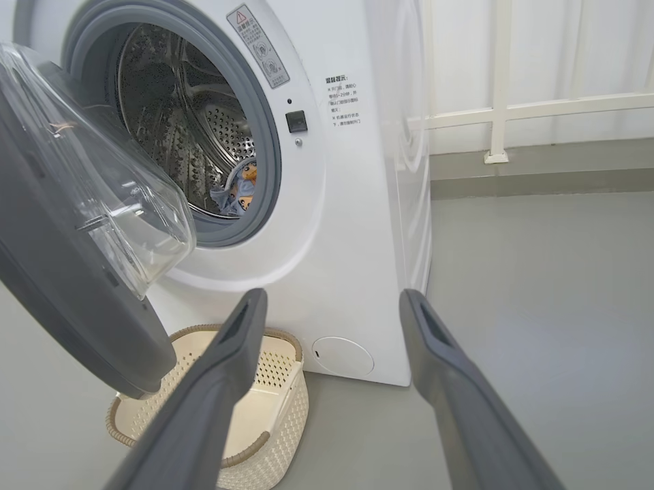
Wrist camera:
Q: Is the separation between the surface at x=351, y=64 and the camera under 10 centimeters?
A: No.
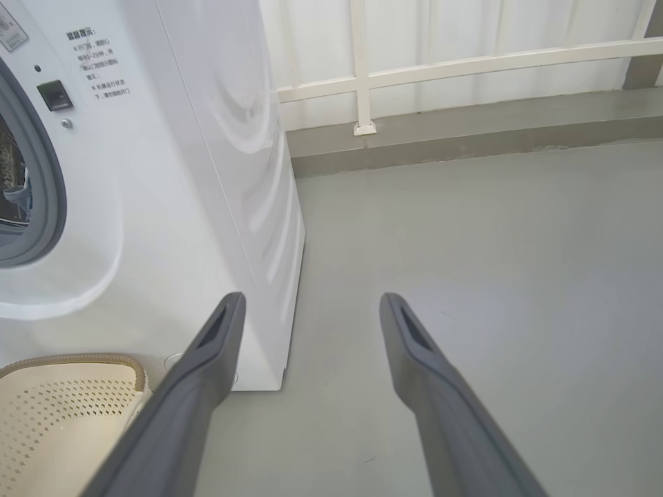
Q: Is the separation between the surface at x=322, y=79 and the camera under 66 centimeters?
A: No.
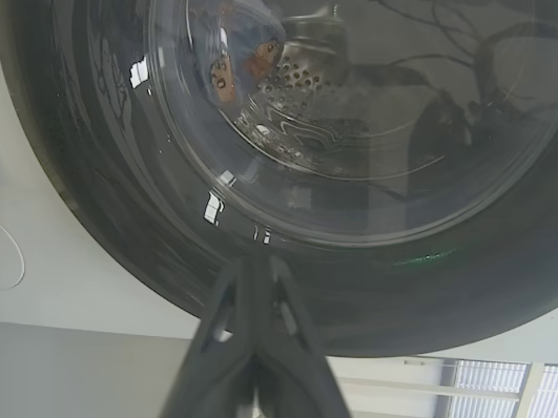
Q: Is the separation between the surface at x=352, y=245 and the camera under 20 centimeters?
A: No.
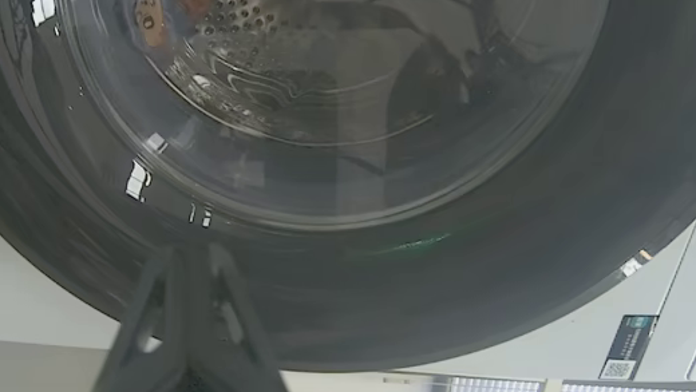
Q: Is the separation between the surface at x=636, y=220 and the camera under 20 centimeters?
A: No.
